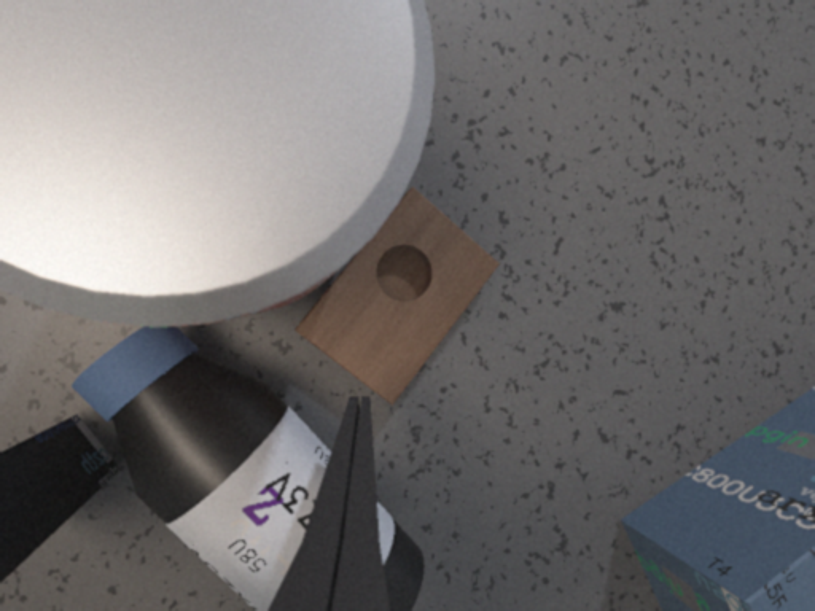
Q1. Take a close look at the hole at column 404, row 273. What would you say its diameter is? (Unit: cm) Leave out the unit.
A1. 2

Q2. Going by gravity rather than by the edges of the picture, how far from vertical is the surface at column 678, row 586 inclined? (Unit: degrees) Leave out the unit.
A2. 0

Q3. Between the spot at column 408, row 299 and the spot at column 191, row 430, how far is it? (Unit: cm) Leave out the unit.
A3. 8

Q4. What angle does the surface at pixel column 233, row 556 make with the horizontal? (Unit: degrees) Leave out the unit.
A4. 27

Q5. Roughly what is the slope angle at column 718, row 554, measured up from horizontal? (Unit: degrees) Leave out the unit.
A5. 90

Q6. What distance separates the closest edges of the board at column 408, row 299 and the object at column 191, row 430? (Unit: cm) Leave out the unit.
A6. 2

